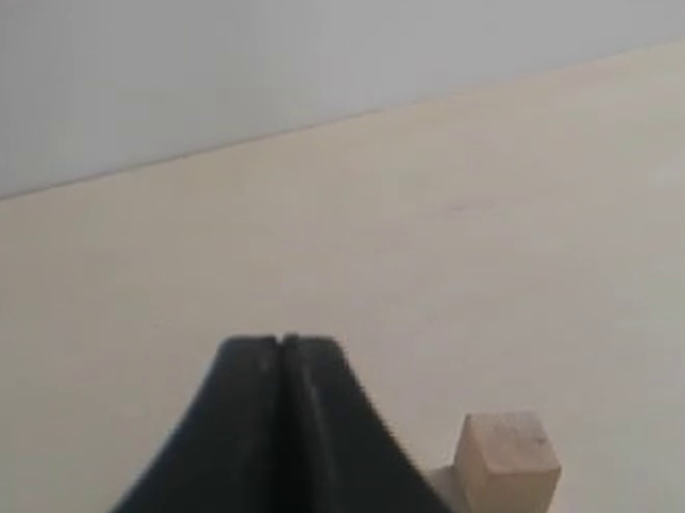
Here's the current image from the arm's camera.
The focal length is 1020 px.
Right now, the small pale wood cube @ (505, 462) is 417 mm from the gripper tips.
